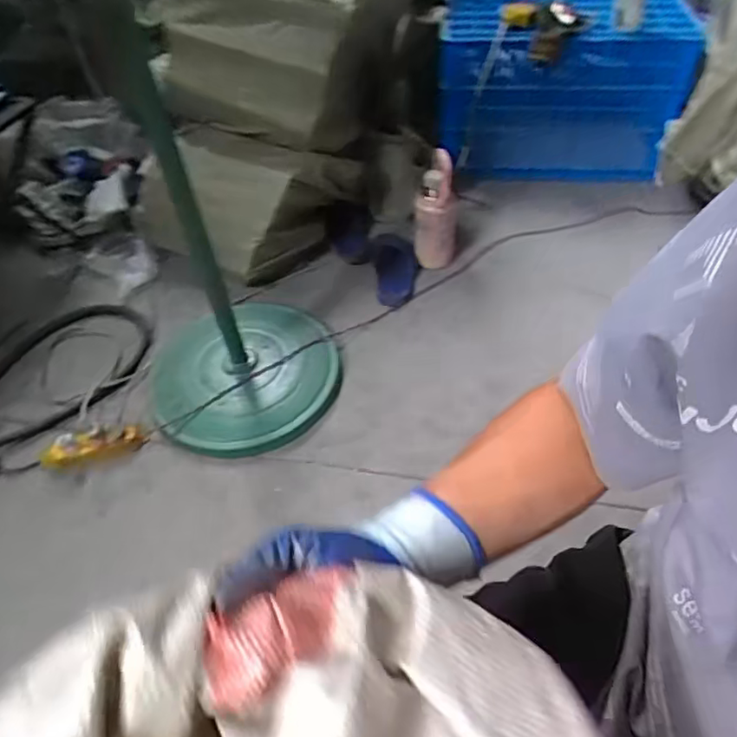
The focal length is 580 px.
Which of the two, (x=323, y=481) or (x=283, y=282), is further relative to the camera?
(x=283, y=282)

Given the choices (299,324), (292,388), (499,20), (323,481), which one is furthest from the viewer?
(499,20)

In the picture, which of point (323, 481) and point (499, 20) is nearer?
point (323, 481)

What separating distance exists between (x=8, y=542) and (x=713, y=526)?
3.866ft

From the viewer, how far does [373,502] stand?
41.48 inches

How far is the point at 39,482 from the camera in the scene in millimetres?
1128

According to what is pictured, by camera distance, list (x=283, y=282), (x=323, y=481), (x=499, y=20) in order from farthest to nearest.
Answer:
(x=499, y=20) → (x=283, y=282) → (x=323, y=481)

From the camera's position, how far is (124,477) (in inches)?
44.90

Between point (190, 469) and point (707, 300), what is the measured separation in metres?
1.029

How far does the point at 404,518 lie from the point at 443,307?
1097mm

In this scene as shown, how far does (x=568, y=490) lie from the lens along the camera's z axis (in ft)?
1.392

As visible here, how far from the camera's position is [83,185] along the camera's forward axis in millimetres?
1718

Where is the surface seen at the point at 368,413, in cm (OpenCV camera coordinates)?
(-0.1, 9.3, 121.1)

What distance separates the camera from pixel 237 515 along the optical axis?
40.78 inches

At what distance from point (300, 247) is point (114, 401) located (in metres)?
0.602

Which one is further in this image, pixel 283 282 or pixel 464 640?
pixel 283 282

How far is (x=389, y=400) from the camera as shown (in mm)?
1230

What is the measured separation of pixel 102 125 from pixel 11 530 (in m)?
1.353

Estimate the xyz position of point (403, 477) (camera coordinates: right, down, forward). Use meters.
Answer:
(0.067, 0.206, 1.100)

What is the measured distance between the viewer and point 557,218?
1.721 m

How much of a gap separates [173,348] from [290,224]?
0.413 m

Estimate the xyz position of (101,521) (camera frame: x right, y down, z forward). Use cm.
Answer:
(-51.2, 29.4, 111.3)

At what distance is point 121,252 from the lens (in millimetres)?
1585
